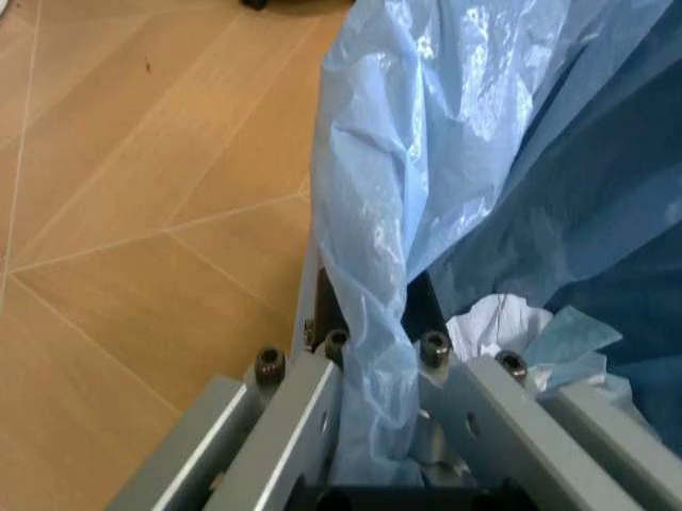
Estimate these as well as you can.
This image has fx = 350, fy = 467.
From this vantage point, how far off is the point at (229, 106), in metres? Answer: I'd say 0.61 m.
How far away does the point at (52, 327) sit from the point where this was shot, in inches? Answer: About 17 in.
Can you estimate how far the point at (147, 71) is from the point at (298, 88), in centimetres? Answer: About 28 cm apart.
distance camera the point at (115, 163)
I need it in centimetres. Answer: It's 54 cm away.
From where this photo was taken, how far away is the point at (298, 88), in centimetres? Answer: The depth is 64 cm.
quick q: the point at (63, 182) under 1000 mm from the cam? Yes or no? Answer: Yes
